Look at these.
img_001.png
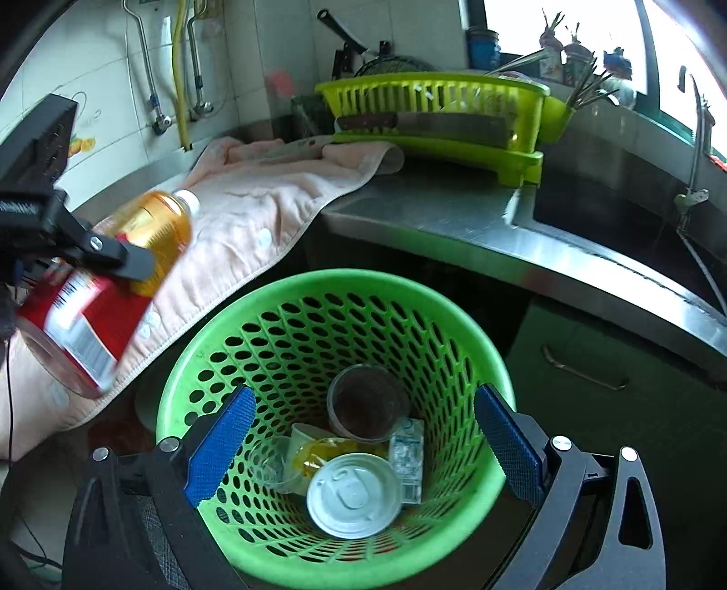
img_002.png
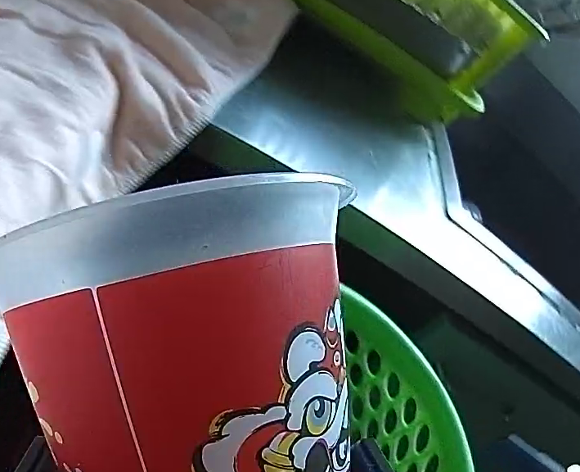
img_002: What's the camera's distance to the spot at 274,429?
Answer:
Approximately 3.2 inches.
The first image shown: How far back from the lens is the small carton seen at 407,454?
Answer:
Approximately 11.2 inches.
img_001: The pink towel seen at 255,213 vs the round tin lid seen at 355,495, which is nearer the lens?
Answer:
The round tin lid is in front.
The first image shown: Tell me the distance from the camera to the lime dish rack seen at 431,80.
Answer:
Roughly 12.3 inches.
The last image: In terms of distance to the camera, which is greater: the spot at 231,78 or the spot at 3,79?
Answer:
That would be the spot at 231,78.
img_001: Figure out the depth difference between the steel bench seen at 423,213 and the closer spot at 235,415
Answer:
The gap is 8.4 inches.
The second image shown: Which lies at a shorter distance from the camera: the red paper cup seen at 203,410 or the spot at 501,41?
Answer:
The nearer one is the red paper cup seen at 203,410.
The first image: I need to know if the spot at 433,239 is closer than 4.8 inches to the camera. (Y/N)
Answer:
N
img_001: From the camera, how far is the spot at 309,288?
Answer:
Looks like 11.0 inches.
